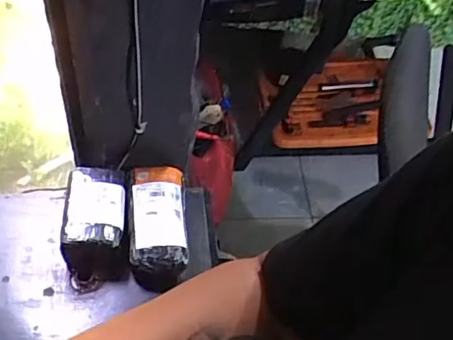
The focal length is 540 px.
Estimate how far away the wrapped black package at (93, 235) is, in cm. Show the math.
Opposite edges: (93, 167), (93, 289)
Real span: about 24.8 cm
Span in the image = 289 - 167 = 122 px
Depth = focal length * real span / span in the image = 540 * 24.8 / 122 = 109.8 cm
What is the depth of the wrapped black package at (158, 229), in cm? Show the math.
Opposite edges: (158, 166), (158, 292)
Real span: about 25.7 cm
Span in the image = 292 - 166 = 126 px
Depth = focal length * real span / span in the image = 540 * 25.7 / 126 = 110.1 cm
